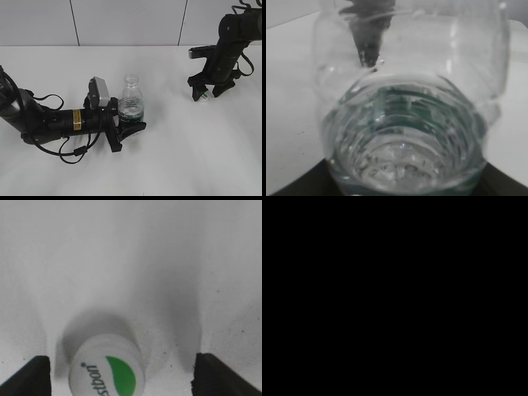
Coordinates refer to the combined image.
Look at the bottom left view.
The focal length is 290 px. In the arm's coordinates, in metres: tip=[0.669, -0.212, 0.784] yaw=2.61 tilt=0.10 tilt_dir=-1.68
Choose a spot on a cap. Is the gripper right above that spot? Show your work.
Cap: at (106, 379)
Spot straight below the gripper: (123, 376)
Error right in the picture ≈ -0.005 m
Error up in the picture ≈ 0.005 m
Picture right, in the arm's axes = (cos(yaw), sin(yaw)) = (cos(2.61), sin(2.61)) = (-0.862, 0.507)
Picture up, in the arm's axes = (-sin(yaw), cos(yaw)) = (-0.507, -0.862)
Move = error right × picture right + error up × picture up = -0.005 × (-0.862, 0.507) + 0.005 × (-0.507, -0.862) = (0.002, -0.007) m
New position = tip + move = (0.669, -0.212) + (0.002, -0.007) = (0.671, -0.219) m
Length of the move = √(0.002² + (-0.007)²) = 0.007 m
Lined up (within 0.02 m)? 0.007 < 0.02, so yes
